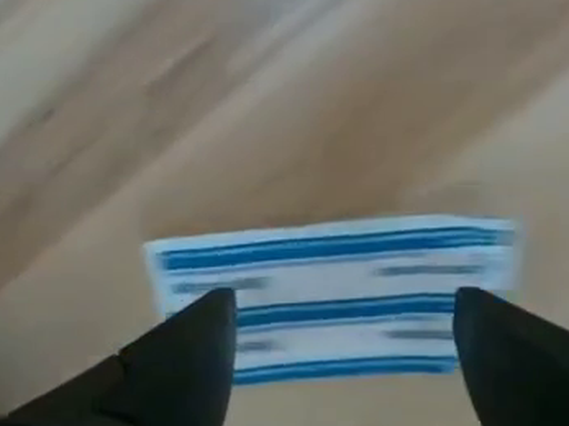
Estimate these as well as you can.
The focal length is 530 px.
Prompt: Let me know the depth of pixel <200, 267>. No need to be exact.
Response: Looks like 138 mm.

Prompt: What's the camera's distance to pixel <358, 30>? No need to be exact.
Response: 123 mm, roughly.

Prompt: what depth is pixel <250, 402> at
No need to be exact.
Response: It's 143 mm away.

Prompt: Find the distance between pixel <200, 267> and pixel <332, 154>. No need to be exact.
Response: 44 mm

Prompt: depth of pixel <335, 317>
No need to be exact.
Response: It's 135 mm away.

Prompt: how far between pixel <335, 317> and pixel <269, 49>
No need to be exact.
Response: ~68 mm

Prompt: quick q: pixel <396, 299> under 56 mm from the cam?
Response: no

